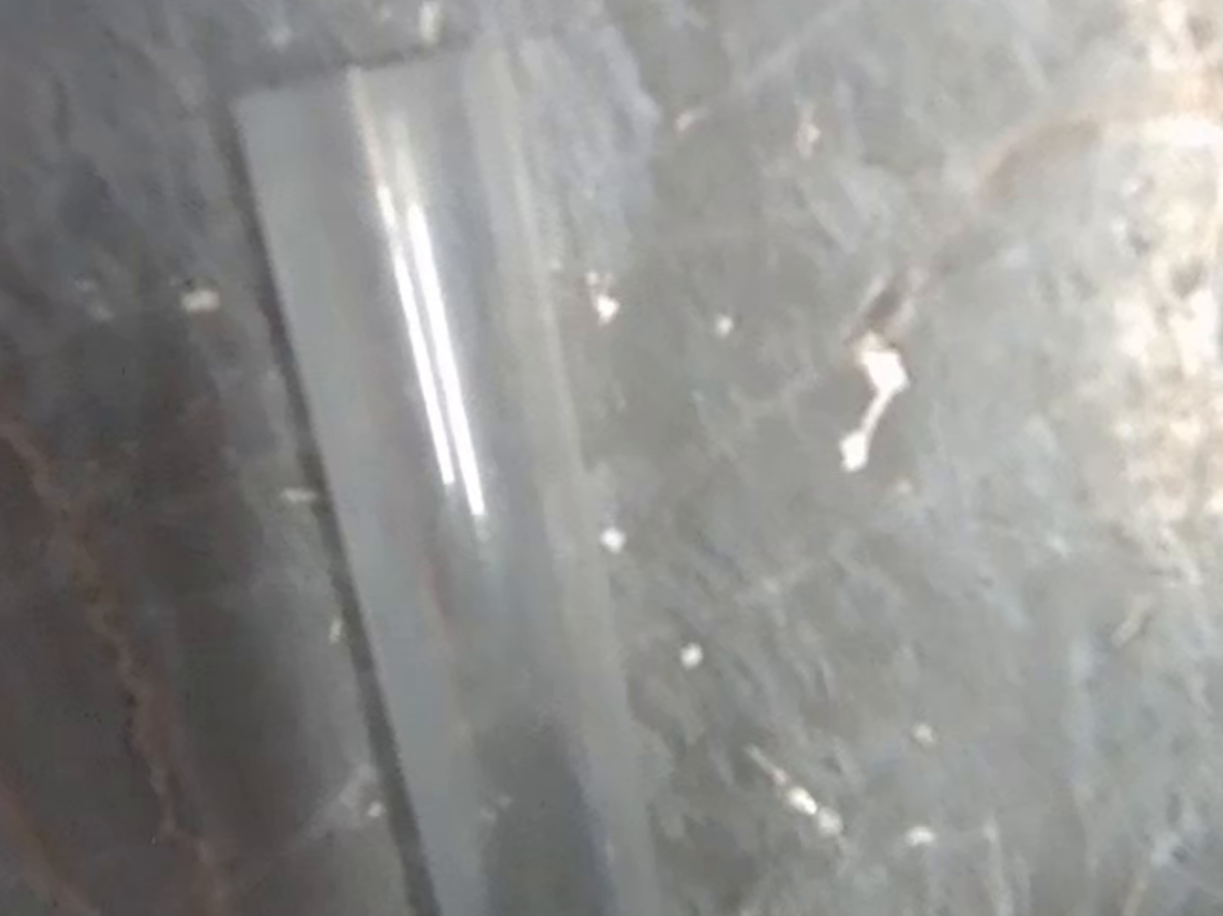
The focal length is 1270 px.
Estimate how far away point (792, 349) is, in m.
0.079
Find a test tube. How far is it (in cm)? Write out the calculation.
Location: (511, 884)
Opposite edges: (416, 835), (641, 785)
Apparent span = √((641 − 416)² + (835 − 785)²) = 230 px
Real span ≈ 1.6 cm
Distance = focal length × real span ÷ apparent span = 1270 × 1.6 ÷ 230 = 8.8 cm
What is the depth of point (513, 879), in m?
0.090
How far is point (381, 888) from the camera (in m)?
0.091
